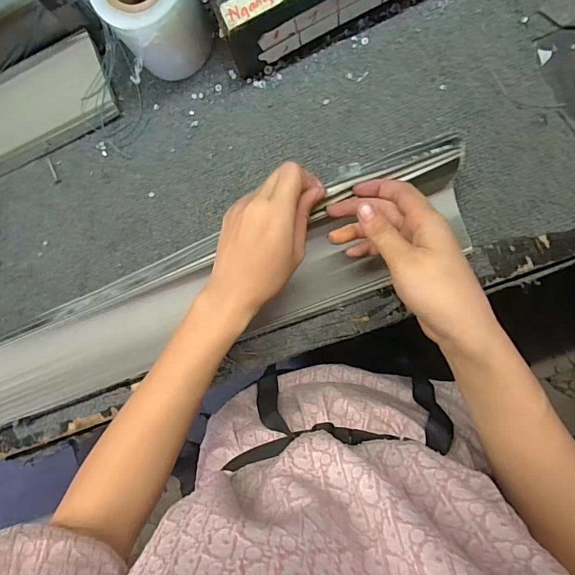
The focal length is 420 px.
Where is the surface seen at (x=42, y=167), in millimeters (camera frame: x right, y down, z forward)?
(-277, -136, 453)

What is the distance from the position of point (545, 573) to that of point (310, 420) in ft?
0.702

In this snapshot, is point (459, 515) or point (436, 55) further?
point (436, 55)

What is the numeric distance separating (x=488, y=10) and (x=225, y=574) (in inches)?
19.72

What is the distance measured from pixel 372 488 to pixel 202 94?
39.4 centimetres

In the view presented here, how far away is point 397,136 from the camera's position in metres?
0.430

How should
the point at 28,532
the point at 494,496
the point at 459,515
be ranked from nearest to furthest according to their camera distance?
the point at 459,515 < the point at 28,532 < the point at 494,496

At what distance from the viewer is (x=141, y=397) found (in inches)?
13.48

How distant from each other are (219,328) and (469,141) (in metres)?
0.297

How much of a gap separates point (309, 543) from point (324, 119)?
372mm

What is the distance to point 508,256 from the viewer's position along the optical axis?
1.398 ft

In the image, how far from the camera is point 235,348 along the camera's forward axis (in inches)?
17.45

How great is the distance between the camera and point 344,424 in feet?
1.288

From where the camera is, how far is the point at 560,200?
0.420m

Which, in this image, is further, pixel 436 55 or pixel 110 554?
pixel 436 55

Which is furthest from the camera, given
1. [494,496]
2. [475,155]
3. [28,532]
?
[475,155]

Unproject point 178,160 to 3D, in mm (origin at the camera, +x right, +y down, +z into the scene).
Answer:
(-118, -137, 446)

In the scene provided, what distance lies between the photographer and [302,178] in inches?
12.92

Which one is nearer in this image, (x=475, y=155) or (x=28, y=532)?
(x=28, y=532)

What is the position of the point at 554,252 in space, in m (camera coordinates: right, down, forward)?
(0.247, -0.033, 0.422)

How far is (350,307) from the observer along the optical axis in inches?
17.21

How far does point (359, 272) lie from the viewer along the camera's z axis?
420 mm

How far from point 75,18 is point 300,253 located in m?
0.337
